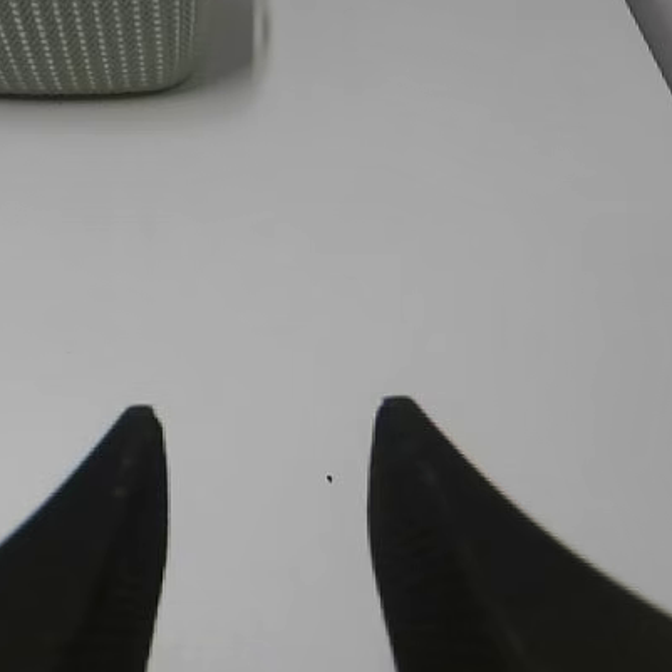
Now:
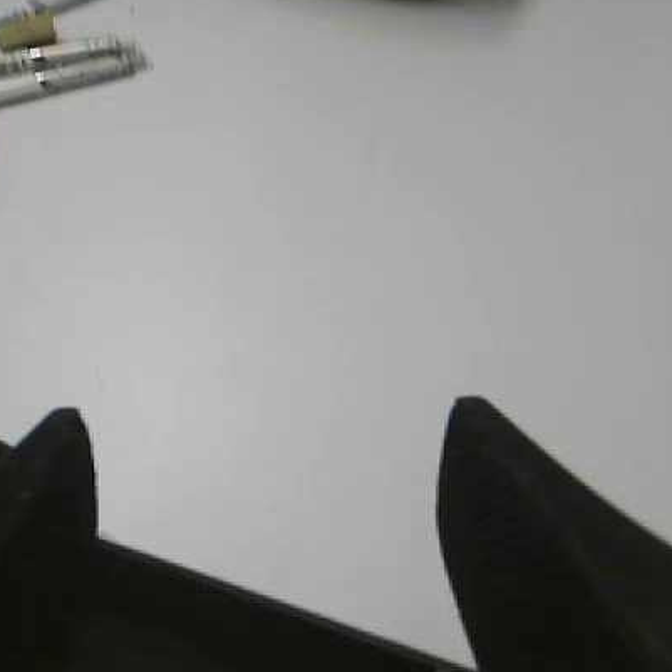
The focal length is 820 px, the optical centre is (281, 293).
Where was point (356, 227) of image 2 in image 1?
[159, 319]
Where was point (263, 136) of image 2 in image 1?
[44, 258]
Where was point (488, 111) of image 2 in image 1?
[253, 178]
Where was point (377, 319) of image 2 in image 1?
[203, 402]
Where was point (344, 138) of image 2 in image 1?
[124, 238]
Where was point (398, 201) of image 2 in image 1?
[192, 284]
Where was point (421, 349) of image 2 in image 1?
[253, 418]
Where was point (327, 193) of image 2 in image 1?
[122, 295]
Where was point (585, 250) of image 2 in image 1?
[375, 279]
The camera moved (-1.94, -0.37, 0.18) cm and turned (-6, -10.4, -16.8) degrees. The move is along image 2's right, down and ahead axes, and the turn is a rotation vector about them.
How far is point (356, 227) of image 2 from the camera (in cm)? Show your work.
In image 1: (159, 319)
Lens distortion: small
With the camera's turn undone = (159, 319) rotated by (6, 10.4, 16.8) degrees = (317, 220)
Disparity in x = 317 − 356 = -39 px
Pixels from centre = 317 − 281 = 36 px
Depth = (focal length × move right − pixels from centre × move ahead) / disparity = (820 × (-1.94) − 36 × 0.18) / (-39) = (-1590.8 − 6.48) / (-39) = -1597.28 / (-39) = 41.0 cm
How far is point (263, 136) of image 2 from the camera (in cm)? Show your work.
In image 1: (44, 258)
Lens distortion: small
With the camera's turn undone = (44, 258) rotated by (6, 10.4, 16.8) degrees = (227, 130)
Disparity in x = 227 − 263 = -36 px
Pixels from centre = 227 − 281 = -54 px
Depth = (focal length × move right − pixels from centre × move ahead) / disparity = (820 × (-1.94) − (-54) × 0.18) / (-36) = (-1590.8 − (-9.72)) / (-36) = -1581.08 / (-36) = 43.9 cm
